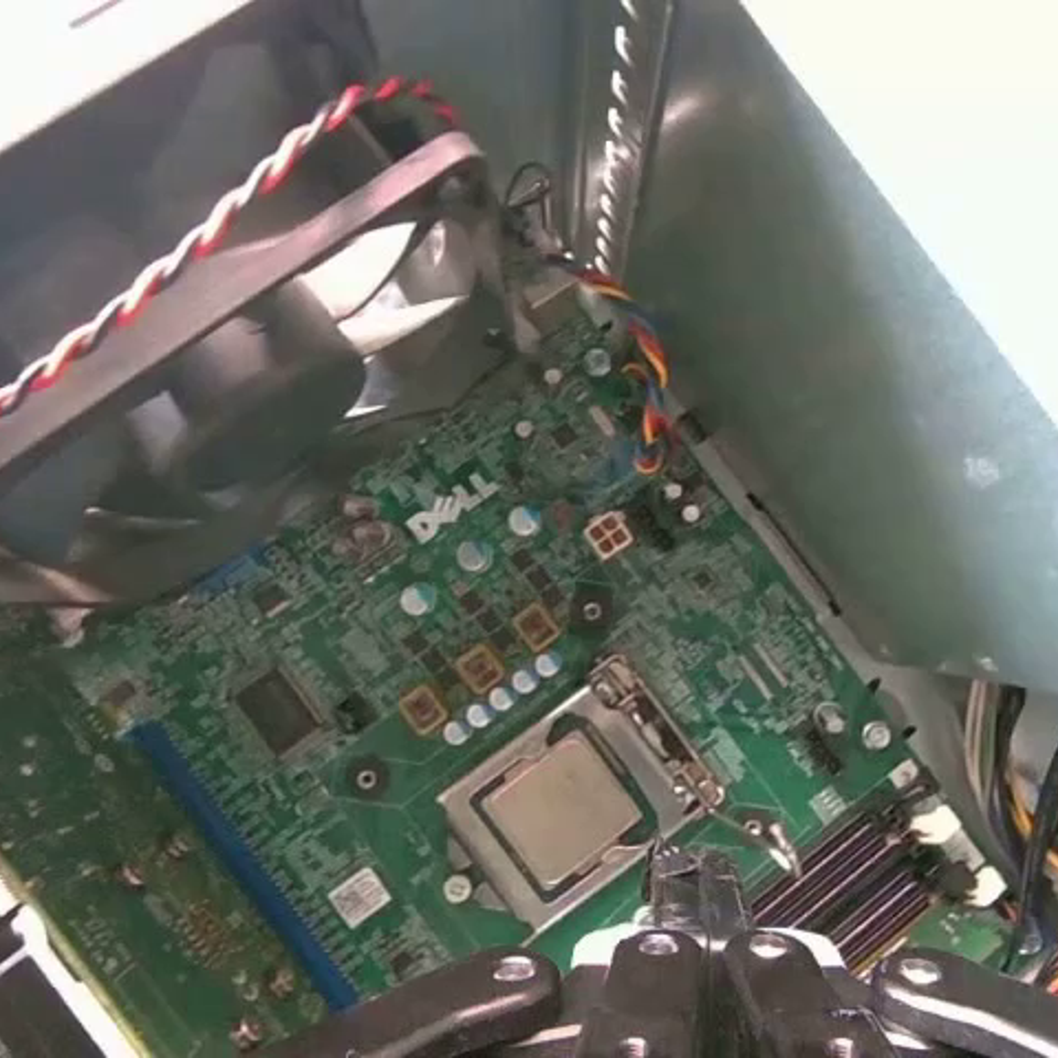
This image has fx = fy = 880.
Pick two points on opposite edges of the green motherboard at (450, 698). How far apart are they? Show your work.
True size ≈ 18.6 cm
Endpoints: (29, 896), (768, 550)
Size in pixels = √((768 − 29)² + (896 − 550)²) = 816 px
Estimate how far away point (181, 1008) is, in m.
0.172
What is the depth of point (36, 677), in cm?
20.1
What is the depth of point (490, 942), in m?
0.234
